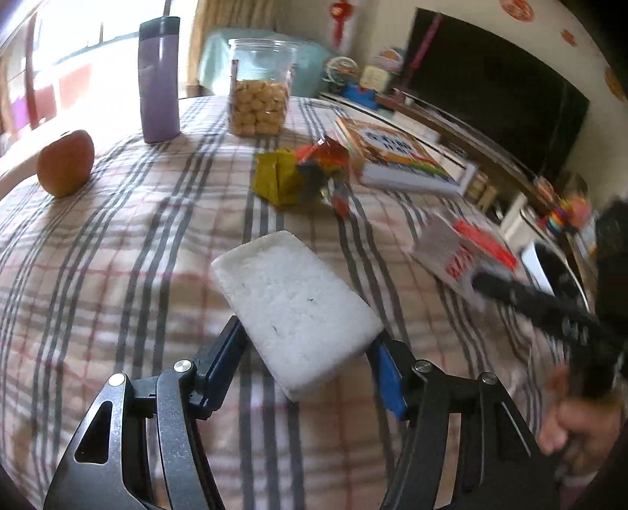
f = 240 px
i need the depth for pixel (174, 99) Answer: 26.1 cm
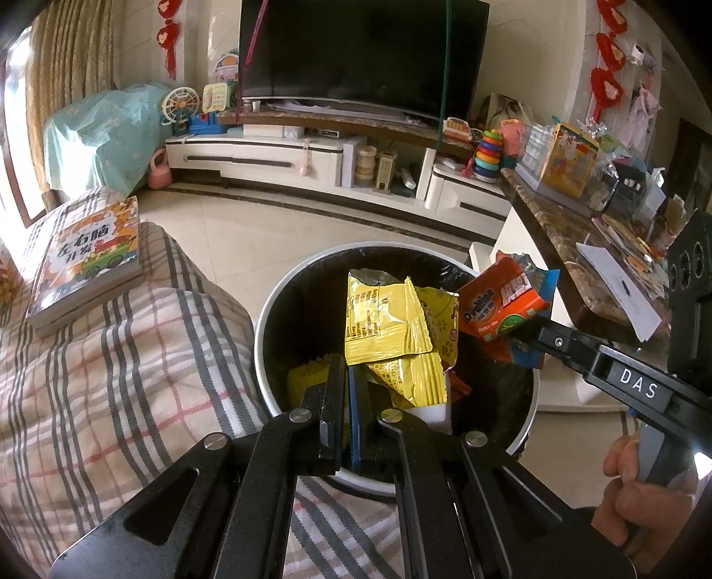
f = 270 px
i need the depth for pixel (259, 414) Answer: 13.8 cm
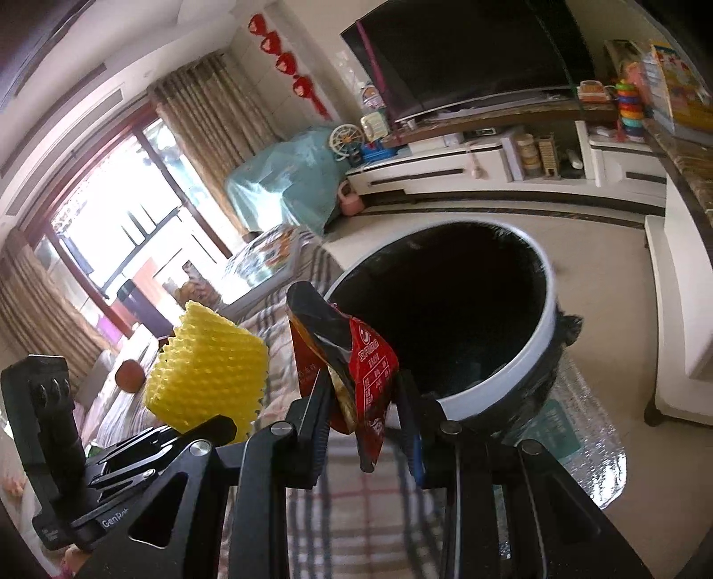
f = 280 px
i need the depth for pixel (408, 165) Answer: 140.2 cm
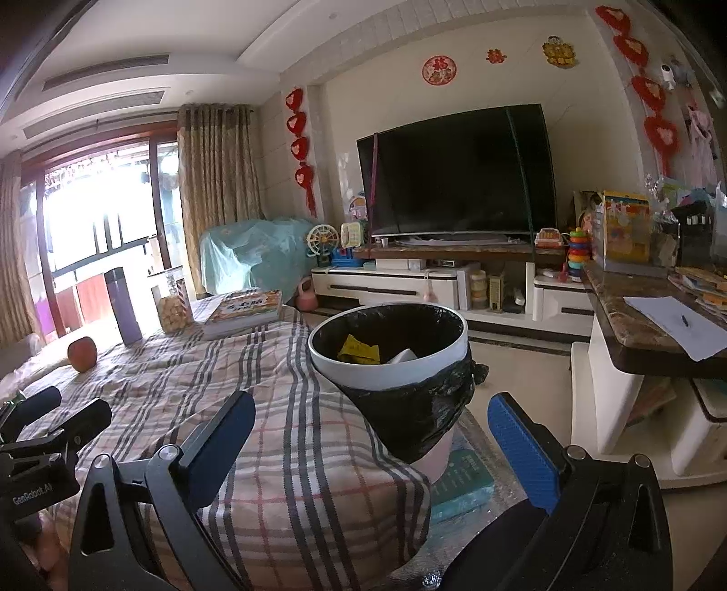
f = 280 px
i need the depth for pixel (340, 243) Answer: 216.7 cm
